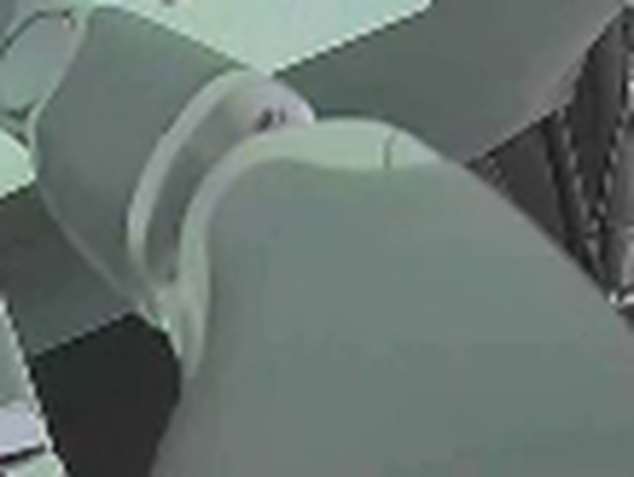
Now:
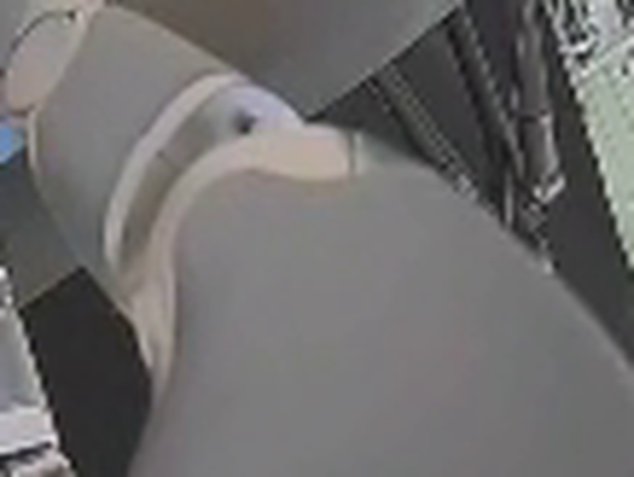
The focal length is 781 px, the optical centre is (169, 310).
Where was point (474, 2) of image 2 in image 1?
[572, 110]
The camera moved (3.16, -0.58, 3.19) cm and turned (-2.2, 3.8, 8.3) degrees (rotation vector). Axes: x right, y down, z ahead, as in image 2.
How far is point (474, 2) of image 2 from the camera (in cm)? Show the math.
In image 1: (572, 110)
Lens distortion: too large to triangulate
Depth: about 63.5 cm
